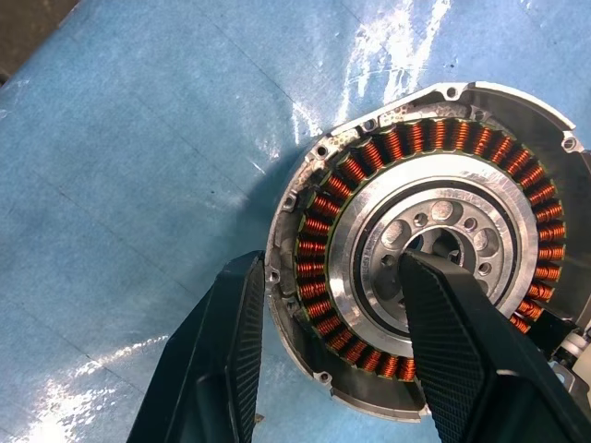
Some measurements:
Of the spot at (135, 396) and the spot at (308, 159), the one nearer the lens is the spot at (308, 159).
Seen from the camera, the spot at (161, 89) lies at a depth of 10.8 cm.
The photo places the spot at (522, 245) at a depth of 10.4 cm.
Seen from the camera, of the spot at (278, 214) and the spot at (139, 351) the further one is the spot at (139, 351).
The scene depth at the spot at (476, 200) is 10.0 cm.
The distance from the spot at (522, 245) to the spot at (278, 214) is 7.1 cm.
